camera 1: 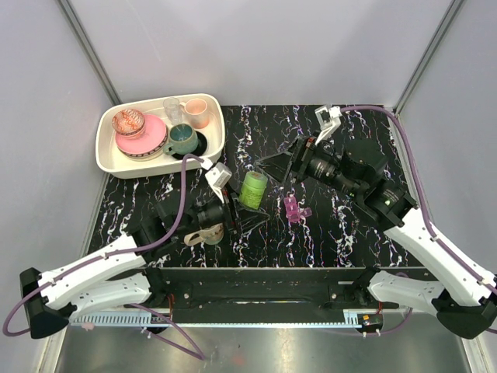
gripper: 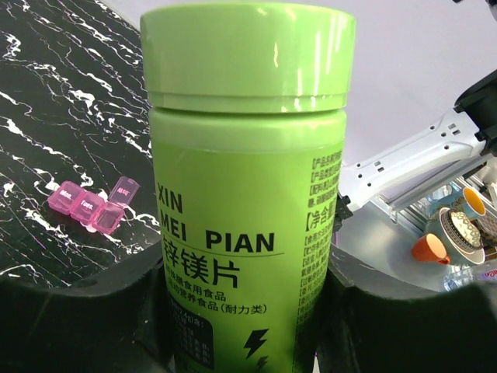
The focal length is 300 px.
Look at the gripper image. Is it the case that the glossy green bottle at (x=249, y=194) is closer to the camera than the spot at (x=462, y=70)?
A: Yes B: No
A
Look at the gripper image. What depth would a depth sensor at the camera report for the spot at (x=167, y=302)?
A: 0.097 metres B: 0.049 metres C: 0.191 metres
A
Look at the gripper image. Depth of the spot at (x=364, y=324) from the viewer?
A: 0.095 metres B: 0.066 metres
B
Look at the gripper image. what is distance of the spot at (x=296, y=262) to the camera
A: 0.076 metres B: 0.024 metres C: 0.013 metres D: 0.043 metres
A
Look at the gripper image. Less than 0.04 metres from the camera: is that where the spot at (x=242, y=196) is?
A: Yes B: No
B
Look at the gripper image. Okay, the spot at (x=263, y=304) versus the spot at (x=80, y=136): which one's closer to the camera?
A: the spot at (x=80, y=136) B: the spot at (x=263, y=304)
B
